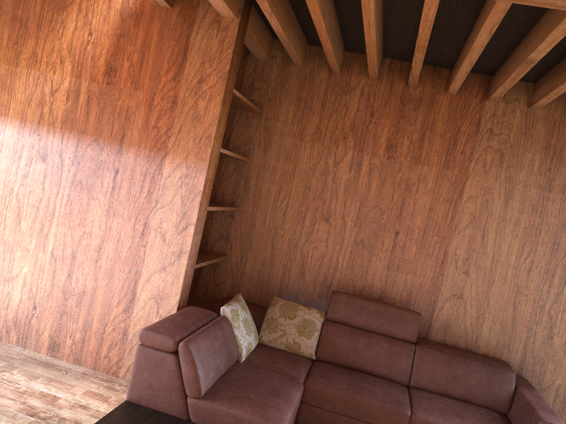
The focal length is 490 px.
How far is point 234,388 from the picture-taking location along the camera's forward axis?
2.52m

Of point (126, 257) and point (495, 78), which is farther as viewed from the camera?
point (495, 78)

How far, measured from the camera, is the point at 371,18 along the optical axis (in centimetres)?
242

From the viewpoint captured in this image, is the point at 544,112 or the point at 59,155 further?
the point at 544,112

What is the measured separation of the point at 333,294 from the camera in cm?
343

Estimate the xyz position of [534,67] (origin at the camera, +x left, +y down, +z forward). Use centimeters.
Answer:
(-152, -93, 307)

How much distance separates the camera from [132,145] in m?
3.02

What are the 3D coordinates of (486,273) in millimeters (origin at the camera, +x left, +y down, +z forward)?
(-1369, 409, 3440)

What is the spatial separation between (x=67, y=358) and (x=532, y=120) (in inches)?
136

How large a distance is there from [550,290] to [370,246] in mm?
1255

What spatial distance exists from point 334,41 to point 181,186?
132cm

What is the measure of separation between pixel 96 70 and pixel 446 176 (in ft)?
8.01

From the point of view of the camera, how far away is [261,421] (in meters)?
2.30

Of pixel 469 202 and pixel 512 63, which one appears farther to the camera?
pixel 469 202

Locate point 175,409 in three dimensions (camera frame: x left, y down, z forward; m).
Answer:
(0.56, 0.95, 2.37)

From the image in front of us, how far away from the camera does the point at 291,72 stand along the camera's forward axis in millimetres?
3684

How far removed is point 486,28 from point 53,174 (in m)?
2.62

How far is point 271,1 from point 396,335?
2.23 metres

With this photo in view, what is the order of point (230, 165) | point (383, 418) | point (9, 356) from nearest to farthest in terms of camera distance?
point (383, 418) < point (9, 356) < point (230, 165)

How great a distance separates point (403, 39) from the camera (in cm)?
310

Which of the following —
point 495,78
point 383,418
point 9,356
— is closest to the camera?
point 383,418

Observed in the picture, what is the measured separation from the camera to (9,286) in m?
3.18

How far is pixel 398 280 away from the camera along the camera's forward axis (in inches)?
140
